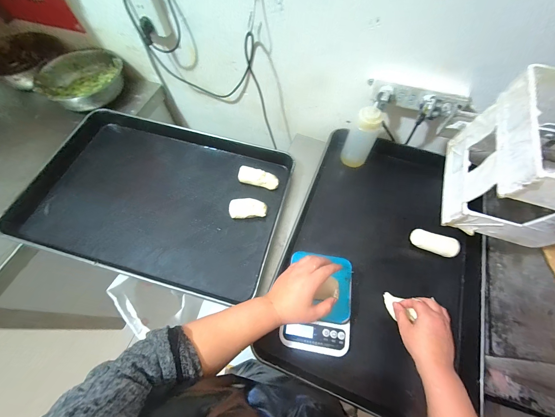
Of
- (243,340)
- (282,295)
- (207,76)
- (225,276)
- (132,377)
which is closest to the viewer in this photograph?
(132,377)

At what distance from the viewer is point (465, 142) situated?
0.36 metres

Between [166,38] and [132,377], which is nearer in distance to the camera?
[132,377]

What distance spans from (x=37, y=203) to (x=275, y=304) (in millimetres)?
642

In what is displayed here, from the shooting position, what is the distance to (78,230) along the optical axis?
1.838ft

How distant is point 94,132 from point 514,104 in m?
0.90

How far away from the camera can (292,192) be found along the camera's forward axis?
26.02 inches

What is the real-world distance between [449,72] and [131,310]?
916 mm

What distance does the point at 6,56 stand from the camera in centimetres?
79.9

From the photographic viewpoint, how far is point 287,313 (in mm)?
369

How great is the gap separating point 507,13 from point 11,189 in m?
1.28

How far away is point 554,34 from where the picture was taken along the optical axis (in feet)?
1.31

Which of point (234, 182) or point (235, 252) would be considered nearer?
point (235, 252)

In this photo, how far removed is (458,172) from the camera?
14.15 inches

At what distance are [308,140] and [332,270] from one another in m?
0.43

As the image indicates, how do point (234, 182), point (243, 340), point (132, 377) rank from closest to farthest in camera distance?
1. point (132, 377)
2. point (243, 340)
3. point (234, 182)

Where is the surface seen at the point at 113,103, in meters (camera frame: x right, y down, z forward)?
(-0.519, -0.330, 0.749)

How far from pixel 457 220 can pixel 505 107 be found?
0.15 meters

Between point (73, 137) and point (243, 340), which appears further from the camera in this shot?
point (73, 137)

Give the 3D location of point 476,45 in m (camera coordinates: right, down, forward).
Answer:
(0.397, -0.325, 0.474)

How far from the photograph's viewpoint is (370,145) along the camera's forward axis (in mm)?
601

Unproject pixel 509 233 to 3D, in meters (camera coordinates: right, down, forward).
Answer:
(0.319, 0.034, 0.327)

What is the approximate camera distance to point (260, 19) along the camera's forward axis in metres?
0.53
